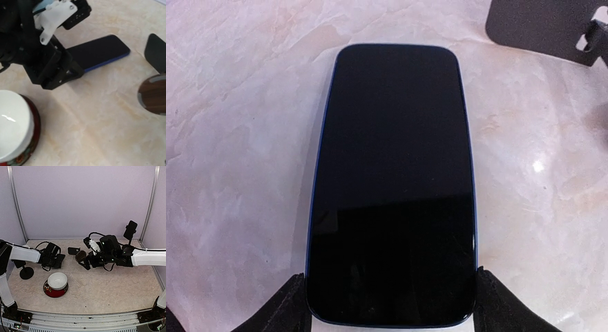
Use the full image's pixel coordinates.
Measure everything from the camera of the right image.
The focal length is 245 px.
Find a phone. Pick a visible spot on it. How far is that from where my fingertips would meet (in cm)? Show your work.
Where the fingertips would meet: pixel (390, 287), depth: about 9.4 cm
Phone: pixel (390, 173), depth: about 10.6 cm
Ahead = object depth - fingertip depth = 10.6 - 9.4 = 1.2 cm
Right of the fingertips: about 0.0 cm
Down from the fingertips: about -4.8 cm
Total distance = sqrt(ahead^2 + right^2 + down^2) = sqrt(1.2^2 + 0.0^2 + (-4.8)^2) = 4.9 cm
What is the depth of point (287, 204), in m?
0.127
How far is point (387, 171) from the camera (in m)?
0.106
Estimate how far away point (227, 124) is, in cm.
14.0
